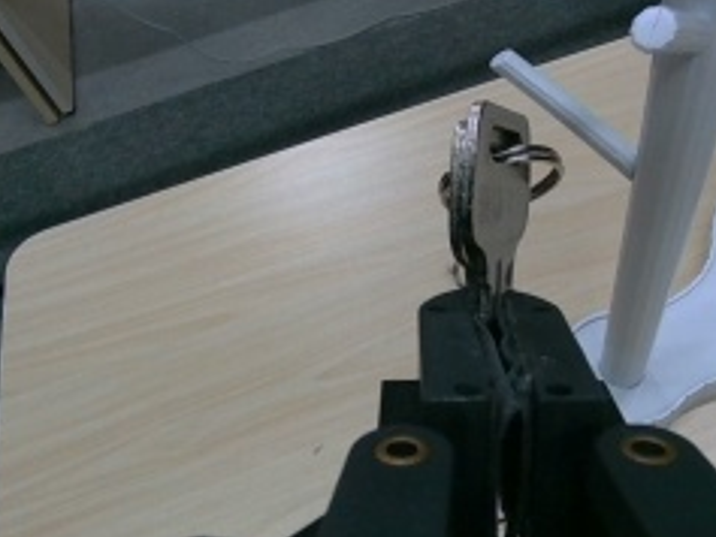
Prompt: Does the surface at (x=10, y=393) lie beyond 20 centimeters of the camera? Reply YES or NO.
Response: YES

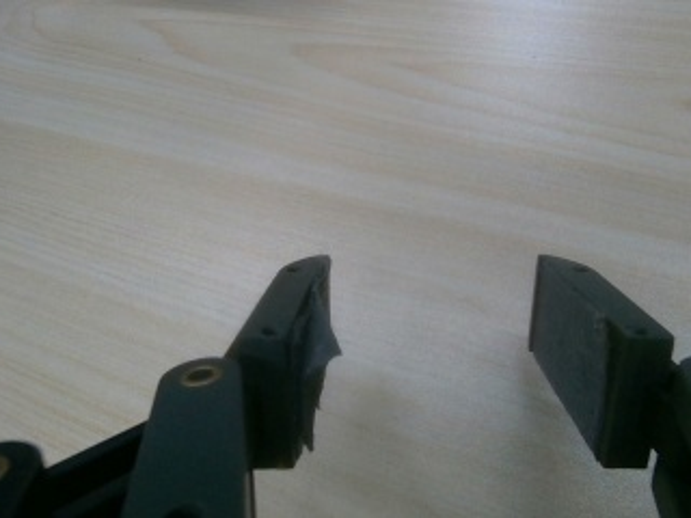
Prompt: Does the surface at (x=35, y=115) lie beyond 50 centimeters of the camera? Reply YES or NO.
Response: NO

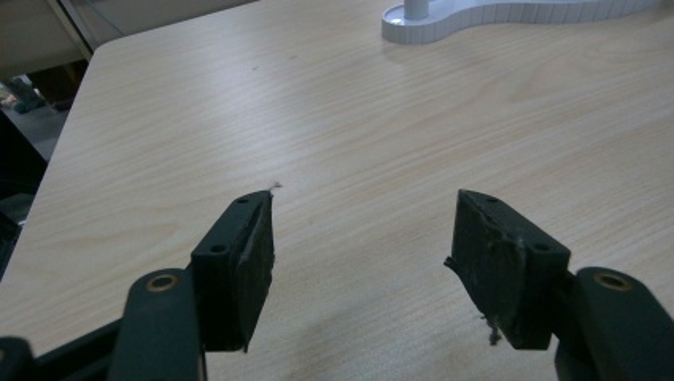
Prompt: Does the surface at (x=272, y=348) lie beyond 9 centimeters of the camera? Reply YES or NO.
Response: YES

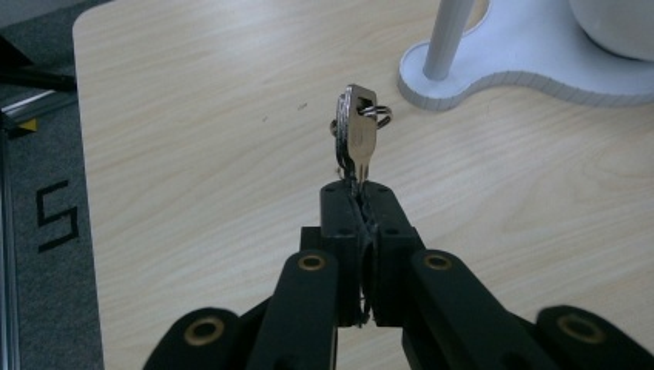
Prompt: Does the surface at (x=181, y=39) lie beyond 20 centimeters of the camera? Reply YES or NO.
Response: YES

